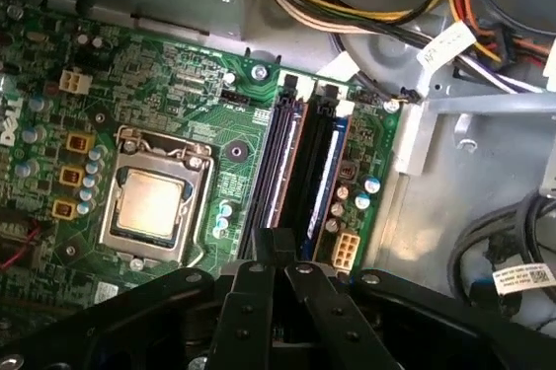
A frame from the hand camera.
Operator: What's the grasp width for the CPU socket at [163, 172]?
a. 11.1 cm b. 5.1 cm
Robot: b.
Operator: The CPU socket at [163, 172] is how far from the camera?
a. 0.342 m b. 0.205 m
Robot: b.
